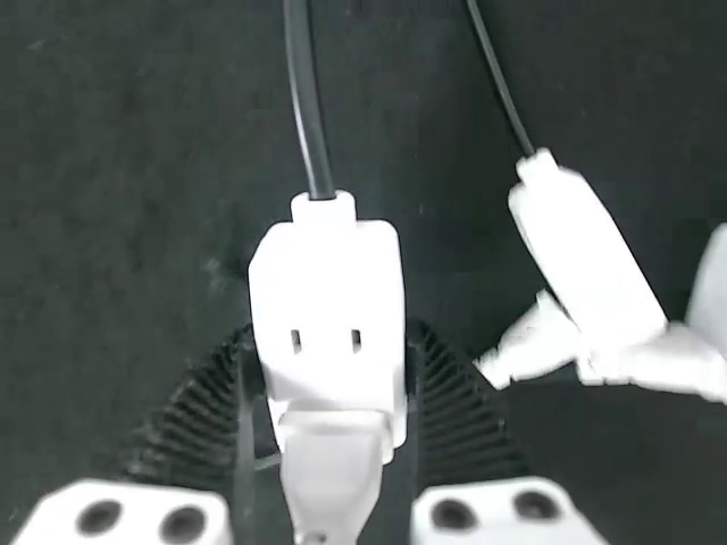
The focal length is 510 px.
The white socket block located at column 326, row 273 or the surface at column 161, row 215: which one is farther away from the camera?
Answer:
surface at column 161, row 215
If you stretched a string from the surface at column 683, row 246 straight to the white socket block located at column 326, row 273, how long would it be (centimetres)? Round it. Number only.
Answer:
12
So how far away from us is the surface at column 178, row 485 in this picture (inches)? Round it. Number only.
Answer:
3
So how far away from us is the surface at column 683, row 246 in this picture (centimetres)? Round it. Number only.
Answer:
16
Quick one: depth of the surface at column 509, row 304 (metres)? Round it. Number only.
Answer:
0.17
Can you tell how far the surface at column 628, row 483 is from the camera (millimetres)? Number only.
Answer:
192
